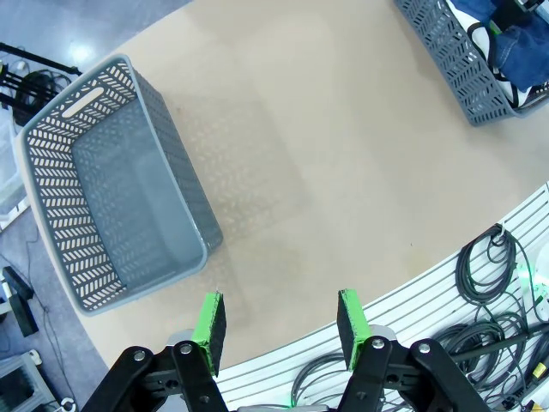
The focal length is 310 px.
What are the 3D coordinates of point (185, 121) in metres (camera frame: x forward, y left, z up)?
(0.466, 0.139, 0.136)

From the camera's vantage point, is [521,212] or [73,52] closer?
[521,212]

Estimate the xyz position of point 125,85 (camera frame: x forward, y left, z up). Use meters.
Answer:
(0.413, 0.227, 0.187)

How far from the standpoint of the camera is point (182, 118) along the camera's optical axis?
18.36 inches

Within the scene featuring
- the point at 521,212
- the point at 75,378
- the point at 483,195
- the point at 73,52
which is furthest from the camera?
the point at 75,378

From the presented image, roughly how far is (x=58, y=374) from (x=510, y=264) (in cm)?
241.3

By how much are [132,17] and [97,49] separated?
0.876 ft

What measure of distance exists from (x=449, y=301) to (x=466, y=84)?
454 mm

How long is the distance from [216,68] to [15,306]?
6.732ft

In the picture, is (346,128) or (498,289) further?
(498,289)

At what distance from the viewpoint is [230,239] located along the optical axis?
0.467 meters

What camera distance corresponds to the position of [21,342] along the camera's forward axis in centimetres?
151.2

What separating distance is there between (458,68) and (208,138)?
404mm

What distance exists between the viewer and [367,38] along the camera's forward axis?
44.1 cm

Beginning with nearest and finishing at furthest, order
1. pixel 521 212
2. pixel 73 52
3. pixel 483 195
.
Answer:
pixel 483 195 < pixel 521 212 < pixel 73 52

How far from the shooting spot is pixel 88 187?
18.76 inches

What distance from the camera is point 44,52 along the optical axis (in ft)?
4.642

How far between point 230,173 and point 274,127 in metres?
0.096

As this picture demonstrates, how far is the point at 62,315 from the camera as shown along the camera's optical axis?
1.471 m

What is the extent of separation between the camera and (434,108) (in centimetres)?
43.8

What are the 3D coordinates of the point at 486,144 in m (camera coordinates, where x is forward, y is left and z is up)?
(0.433, -0.362, 0.107)

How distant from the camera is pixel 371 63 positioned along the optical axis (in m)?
0.443

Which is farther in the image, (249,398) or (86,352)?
(86,352)
